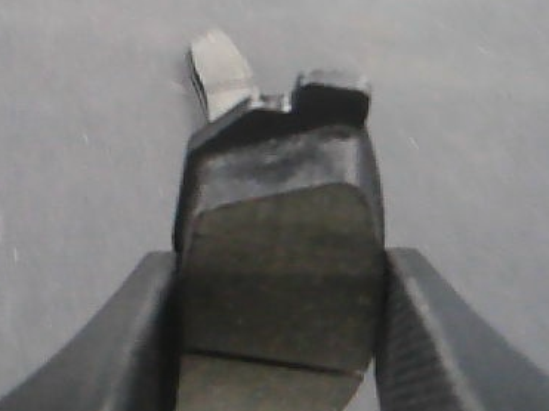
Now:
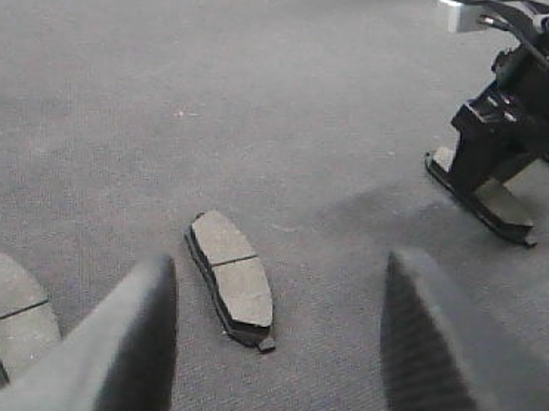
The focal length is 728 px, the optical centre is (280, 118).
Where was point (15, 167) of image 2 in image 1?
out of view
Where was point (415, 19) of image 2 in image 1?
out of view
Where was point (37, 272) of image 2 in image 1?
[249, 55]
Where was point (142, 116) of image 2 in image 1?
out of view
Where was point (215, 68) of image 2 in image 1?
out of view
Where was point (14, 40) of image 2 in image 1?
out of view
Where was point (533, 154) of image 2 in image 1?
out of view
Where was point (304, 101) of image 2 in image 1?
out of view
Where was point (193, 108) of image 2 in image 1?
out of view
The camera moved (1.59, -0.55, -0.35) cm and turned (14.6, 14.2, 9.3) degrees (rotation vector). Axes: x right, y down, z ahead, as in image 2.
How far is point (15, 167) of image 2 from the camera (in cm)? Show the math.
In image 1: out of view, so can't triangulate
Depth by eye ≈ 52.0 cm
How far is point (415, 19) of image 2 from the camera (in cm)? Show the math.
In image 1: out of view, so can't triangulate
Depth by eye ≈ 84.4 cm
